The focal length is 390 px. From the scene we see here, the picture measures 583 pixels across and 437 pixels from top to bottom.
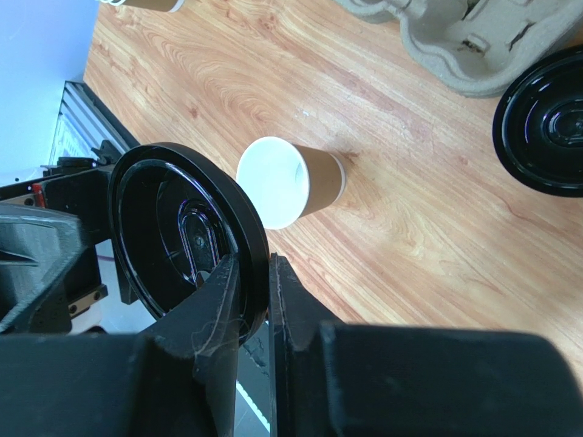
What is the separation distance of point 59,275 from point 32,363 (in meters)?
0.16

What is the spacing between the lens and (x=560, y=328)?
0.33 metres

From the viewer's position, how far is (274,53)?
18.49 inches

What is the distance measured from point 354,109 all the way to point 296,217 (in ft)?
0.46

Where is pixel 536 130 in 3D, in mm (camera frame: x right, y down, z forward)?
(160, -58, 273)

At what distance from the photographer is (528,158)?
0.901ft

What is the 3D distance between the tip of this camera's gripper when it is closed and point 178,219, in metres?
0.04

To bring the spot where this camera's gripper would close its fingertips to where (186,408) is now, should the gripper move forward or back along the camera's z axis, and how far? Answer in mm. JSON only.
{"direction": "back", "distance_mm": 97}

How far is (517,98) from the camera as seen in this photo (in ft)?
0.87

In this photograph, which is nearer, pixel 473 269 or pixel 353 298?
pixel 473 269

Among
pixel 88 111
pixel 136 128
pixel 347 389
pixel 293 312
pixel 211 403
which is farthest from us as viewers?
pixel 88 111

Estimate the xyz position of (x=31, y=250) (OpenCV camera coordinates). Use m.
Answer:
(-0.117, 0.015, 0.164)

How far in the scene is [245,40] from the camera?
1.623ft

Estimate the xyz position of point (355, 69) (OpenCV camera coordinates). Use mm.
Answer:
(65, -154, 412)

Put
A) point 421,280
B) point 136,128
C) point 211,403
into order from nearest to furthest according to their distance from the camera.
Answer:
point 211,403 < point 421,280 < point 136,128

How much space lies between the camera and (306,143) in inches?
18.03

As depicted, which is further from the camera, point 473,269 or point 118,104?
point 118,104

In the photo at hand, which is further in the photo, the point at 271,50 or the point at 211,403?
the point at 271,50

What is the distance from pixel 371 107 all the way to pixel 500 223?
16.2 centimetres

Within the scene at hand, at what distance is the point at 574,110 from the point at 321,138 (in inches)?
9.21

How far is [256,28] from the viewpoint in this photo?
0.48 meters

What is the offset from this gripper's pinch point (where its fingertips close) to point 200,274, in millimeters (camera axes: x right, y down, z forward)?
(-26, 9, 26)

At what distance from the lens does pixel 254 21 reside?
1.585 ft

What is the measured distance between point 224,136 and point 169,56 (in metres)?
0.18

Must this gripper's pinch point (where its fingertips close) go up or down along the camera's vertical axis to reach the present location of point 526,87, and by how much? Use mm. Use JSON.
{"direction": "up", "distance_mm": 100}

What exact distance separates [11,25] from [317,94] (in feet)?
2.04

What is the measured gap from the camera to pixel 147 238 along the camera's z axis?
0.18m
